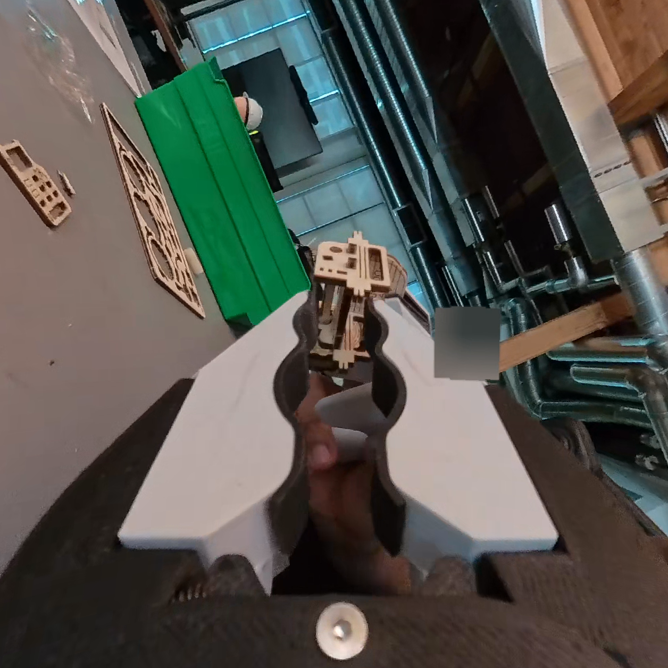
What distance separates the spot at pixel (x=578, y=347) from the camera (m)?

2.973 metres

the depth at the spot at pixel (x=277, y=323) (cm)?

11.5 centimetres

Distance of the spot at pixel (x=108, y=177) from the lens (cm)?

29.8 centimetres

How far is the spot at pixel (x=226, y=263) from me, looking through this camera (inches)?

18.7 inches

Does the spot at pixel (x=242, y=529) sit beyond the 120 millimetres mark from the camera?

no

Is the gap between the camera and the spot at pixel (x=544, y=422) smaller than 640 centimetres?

yes

